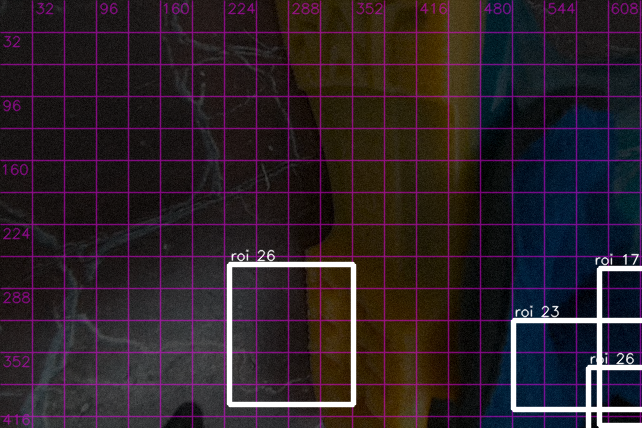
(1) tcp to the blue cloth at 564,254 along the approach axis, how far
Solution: 2.7 cm
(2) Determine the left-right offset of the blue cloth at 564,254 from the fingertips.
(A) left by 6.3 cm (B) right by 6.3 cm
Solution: B
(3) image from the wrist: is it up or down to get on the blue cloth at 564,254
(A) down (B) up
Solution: B
